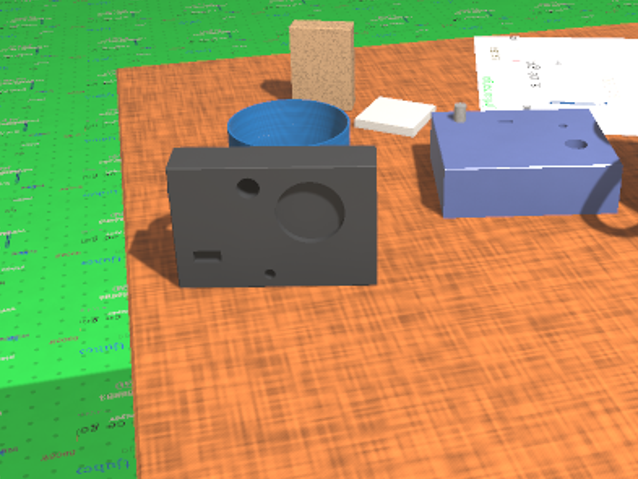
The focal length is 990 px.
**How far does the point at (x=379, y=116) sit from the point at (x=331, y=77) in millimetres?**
48

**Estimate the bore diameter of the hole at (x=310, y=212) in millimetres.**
36

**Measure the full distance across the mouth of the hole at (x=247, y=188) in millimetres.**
12

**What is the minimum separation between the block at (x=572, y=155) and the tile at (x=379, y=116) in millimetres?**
33

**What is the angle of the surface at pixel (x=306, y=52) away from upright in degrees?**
0

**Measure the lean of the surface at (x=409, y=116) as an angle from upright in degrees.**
89

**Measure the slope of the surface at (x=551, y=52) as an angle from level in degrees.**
0

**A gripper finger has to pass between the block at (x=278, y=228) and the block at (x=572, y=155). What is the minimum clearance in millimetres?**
63

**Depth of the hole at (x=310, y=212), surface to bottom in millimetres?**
4

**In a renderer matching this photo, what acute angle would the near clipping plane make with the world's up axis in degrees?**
31

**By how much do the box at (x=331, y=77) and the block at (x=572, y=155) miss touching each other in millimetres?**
95

